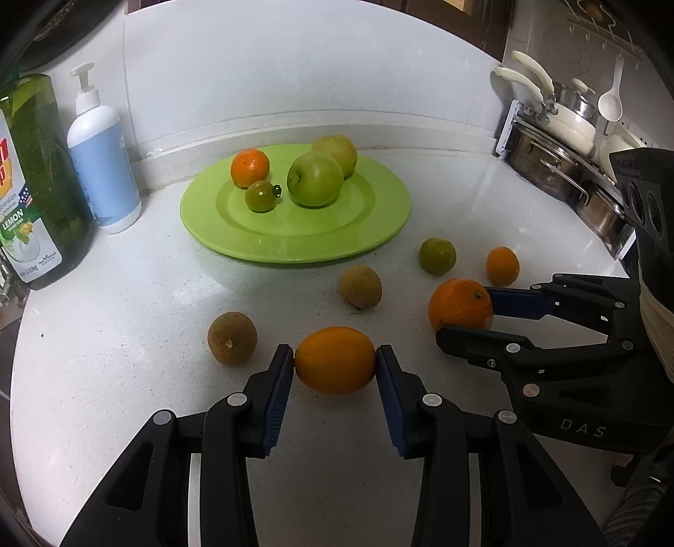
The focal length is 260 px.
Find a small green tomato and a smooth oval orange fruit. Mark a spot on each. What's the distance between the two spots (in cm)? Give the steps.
Small green tomato: at (261, 195), depth ≈ 20.4 cm
Smooth oval orange fruit: at (334, 359), depth ≈ 10.5 cm
Difference across the image ≈ 12.3 cm
Depth difference = 20.4 - 10.5 = 9.9 cm
Total distance = sqrt(difference across the image^2 + depth difference^2) = sqrt(12.3^2 + 9.9^2) = 15.8 cm
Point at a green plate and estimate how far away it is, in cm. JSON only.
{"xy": [295, 240], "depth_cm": 18.8}
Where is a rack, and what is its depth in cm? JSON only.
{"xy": [505, 129], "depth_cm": 42.7}
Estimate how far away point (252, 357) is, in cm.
13.7
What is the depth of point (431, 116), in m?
0.377
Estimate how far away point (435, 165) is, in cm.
35.9
